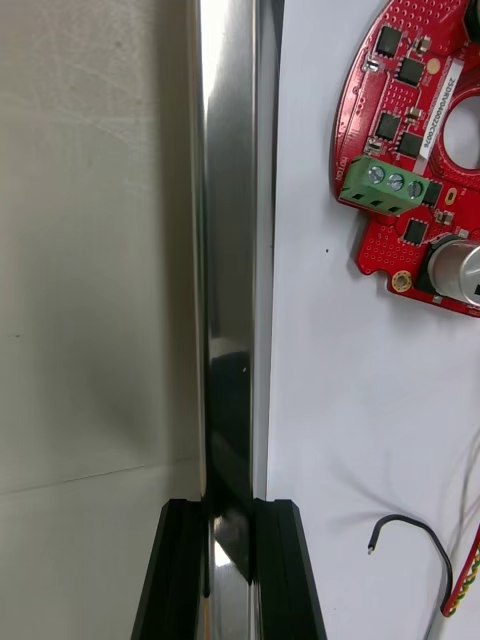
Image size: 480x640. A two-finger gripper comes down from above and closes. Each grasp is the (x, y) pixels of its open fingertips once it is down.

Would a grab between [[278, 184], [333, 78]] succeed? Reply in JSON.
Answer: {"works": false, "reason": "misses"}

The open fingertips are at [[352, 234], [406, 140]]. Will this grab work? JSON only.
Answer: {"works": true}

